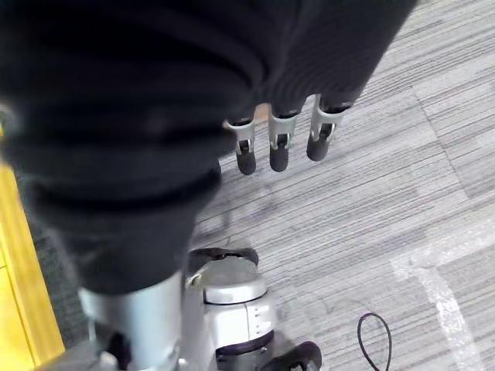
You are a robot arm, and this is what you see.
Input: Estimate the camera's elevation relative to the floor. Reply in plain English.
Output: It's 65.4 centimeters up.
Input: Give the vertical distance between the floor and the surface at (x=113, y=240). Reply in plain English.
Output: Its height is 59.0 centimeters.
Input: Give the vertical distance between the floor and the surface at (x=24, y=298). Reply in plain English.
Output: Its height is 22.6 centimeters.
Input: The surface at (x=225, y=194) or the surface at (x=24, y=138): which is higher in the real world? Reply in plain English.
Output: It's the surface at (x=24, y=138).
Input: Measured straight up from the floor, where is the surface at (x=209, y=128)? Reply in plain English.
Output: It's 59.1 centimeters up.
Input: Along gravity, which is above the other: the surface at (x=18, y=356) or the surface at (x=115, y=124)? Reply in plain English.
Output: The surface at (x=115, y=124) is higher.
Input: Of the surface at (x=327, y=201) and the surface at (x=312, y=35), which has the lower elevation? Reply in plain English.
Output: It's the surface at (x=327, y=201).
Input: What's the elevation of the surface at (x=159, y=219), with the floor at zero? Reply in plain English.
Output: It's 59.0 centimeters up.
